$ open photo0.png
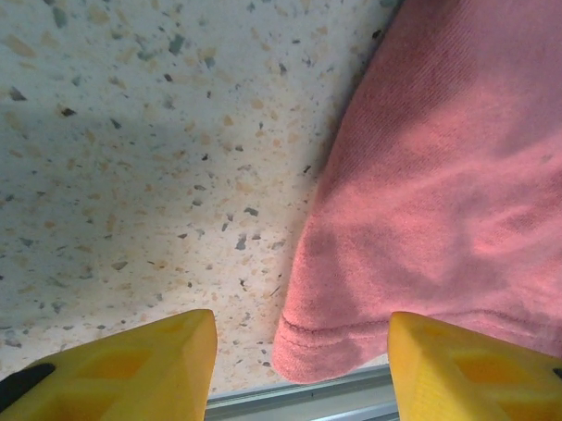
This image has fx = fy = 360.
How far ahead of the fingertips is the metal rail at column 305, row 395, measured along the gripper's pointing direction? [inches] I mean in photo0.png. 1.3 inches from the fingertips.
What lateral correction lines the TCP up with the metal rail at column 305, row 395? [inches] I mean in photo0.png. Around 0.1 inches to the right.
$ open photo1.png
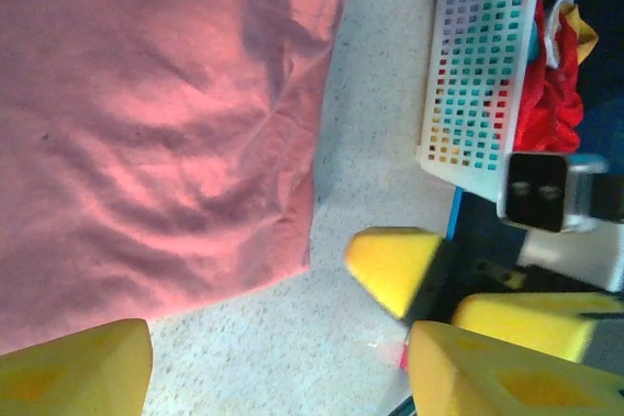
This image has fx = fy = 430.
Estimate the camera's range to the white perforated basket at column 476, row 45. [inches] That's 16.8 inches.
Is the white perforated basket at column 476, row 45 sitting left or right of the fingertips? Confirmed: right.
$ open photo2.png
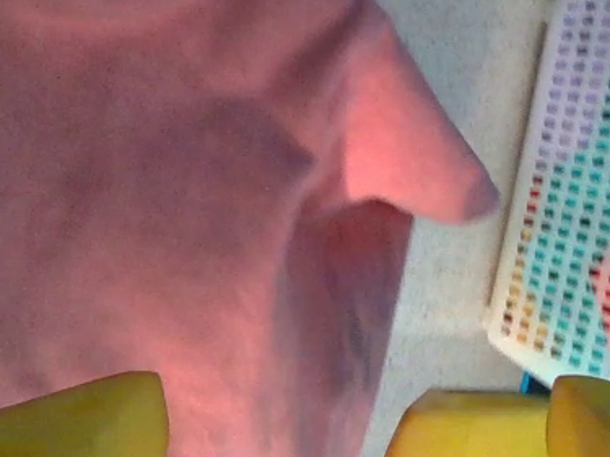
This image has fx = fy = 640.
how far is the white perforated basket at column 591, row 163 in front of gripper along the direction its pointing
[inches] I'd say 12.6 inches.
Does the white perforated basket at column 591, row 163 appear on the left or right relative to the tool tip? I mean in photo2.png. That's right.
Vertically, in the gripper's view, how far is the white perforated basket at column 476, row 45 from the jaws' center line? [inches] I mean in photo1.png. 0.2 inches up in the tool frame.
